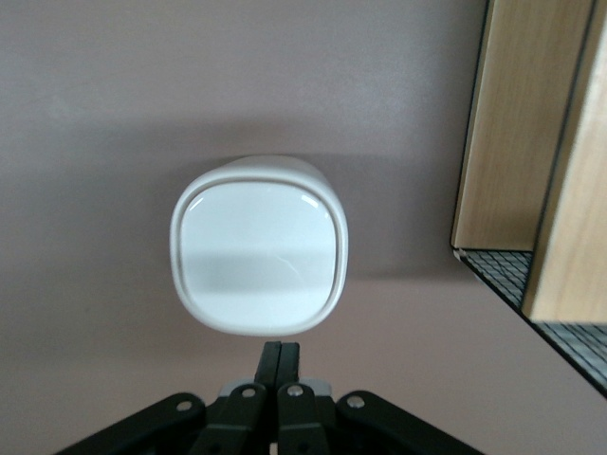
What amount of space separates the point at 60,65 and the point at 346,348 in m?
0.43

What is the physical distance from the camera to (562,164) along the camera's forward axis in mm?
227

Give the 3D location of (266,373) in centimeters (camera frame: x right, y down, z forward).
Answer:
(-1.4, 5.0, 12.4)

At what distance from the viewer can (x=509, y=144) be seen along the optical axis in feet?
1.18

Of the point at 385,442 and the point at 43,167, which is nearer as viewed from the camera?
the point at 385,442

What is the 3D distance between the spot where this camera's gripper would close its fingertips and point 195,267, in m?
0.14

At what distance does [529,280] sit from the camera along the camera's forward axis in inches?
10.10

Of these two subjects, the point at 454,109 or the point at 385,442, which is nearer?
the point at 385,442

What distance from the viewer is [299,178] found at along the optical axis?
10.04 inches

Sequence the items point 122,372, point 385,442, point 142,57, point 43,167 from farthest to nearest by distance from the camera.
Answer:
point 122,372, point 43,167, point 142,57, point 385,442

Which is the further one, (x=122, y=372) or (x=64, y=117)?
(x=122, y=372)

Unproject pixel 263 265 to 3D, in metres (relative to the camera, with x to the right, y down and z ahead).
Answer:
(-0.033, 0.028, 0.270)

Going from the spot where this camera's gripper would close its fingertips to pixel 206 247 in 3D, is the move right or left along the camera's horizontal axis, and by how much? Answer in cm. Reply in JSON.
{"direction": "left", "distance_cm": 6.4}

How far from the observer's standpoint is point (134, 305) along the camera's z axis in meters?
0.43

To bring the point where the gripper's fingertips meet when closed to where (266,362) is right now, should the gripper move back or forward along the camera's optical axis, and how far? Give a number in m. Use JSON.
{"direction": "back", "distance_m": 0.022}

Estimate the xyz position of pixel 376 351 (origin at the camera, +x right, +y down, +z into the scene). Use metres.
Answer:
(0.085, 0.153, 0.452)

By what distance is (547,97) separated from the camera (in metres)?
0.34

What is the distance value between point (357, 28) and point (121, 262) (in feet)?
1.16

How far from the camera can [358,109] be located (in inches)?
14.45

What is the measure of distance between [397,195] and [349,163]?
2.49 inches

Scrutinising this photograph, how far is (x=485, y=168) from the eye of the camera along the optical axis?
0.37 metres

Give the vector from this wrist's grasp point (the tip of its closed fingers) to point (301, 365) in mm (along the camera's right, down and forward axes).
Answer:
(2, 120, 304)

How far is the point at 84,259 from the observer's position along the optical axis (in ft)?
1.37

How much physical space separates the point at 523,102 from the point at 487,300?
0.728 feet

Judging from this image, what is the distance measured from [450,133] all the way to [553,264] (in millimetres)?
180

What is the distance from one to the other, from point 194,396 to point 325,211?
172mm

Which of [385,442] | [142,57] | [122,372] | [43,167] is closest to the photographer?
[385,442]
